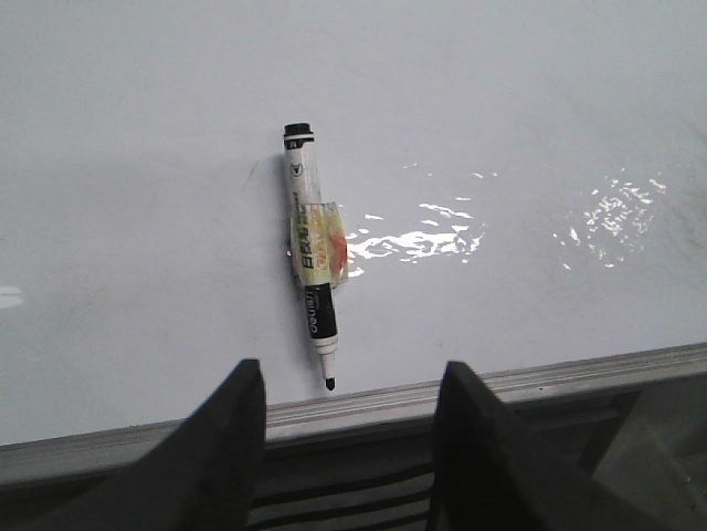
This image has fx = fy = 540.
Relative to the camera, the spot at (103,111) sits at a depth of 27.1 centimetres.
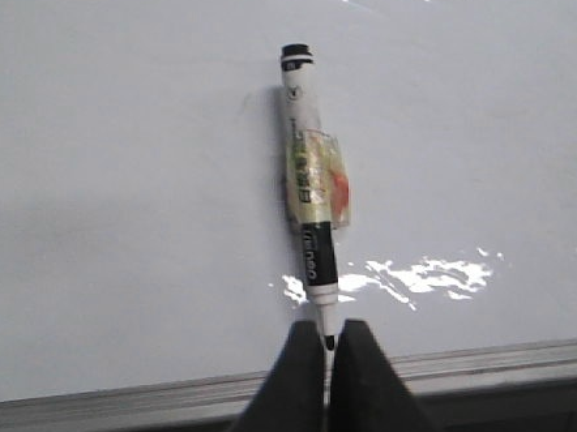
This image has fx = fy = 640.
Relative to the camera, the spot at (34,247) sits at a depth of 29.6 centimetres.
